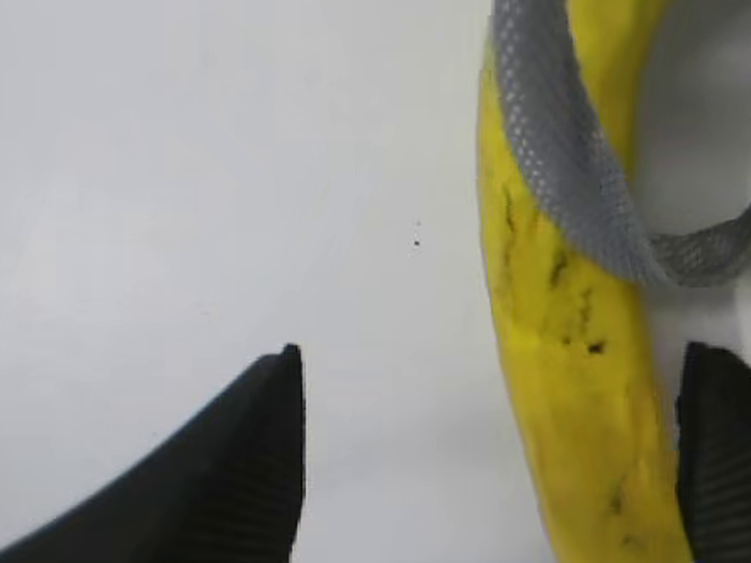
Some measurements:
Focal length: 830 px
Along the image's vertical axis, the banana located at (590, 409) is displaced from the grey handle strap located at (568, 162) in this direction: down.
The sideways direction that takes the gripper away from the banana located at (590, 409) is left.
